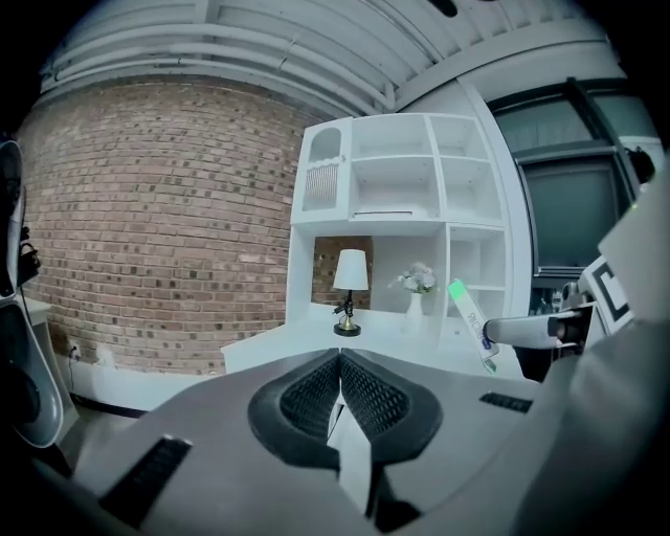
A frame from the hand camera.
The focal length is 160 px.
Between the white shelves seen at (403, 179) and the lamp seen at (352, 274), the one closer to the camera is the lamp.
Of the two, pixel (388, 238) and pixel (266, 267), the one nearest the camera is pixel (266, 267).
Looking through the camera, pixel (405, 231) is about 0.75 meters away.
In the comparison between pixel (252, 362) and pixel (266, 152), the closer to the camera is pixel (252, 362).
Pixel (349, 130) has a depth from the camera of 0.68 meters.
